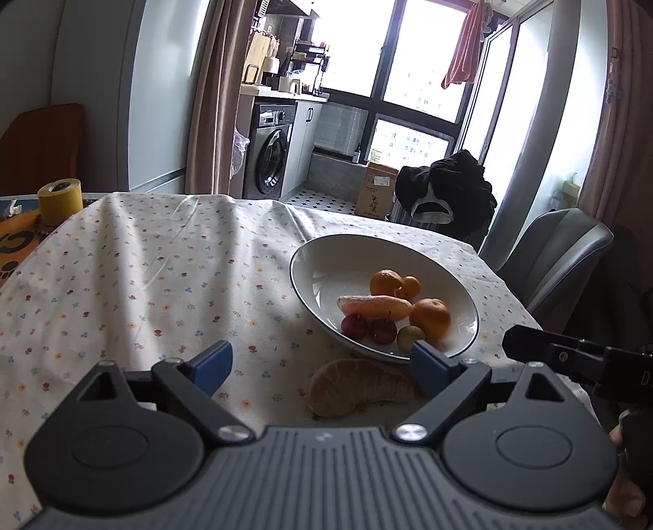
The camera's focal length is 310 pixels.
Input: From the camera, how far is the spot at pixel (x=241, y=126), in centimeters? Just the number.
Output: 142.3
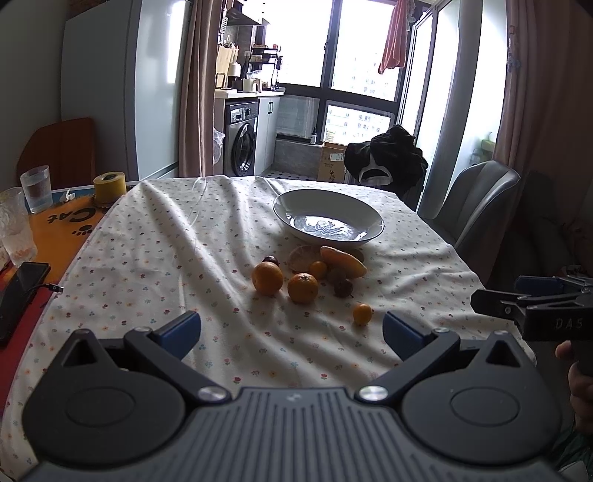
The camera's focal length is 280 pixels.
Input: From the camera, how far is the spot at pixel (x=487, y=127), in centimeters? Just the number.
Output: 110.5
